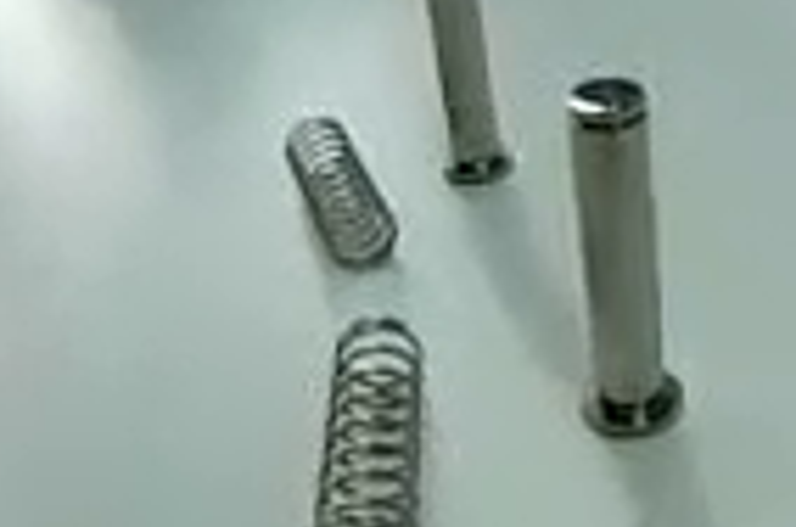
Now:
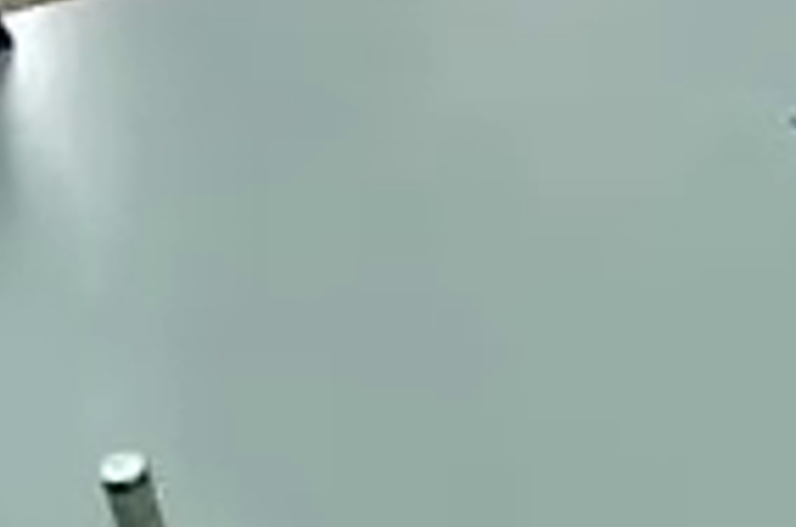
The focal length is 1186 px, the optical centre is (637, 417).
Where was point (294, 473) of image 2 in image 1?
[628, 68]
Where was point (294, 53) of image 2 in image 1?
out of view
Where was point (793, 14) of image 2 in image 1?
out of view
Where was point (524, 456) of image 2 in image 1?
out of view
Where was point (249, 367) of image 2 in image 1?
out of view
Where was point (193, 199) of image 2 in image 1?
out of view
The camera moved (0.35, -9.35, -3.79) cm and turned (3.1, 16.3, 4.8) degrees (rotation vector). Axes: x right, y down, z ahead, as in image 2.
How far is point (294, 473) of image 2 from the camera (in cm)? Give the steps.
Same point in image 1: (628, 68)
Lens distortion: too large to triangulate
Estimated depth ≈ 35.0 cm
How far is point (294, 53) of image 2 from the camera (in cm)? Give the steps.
Same point in image 1: out of view, so can't triangulate
Estimated depth ≈ 64.8 cm
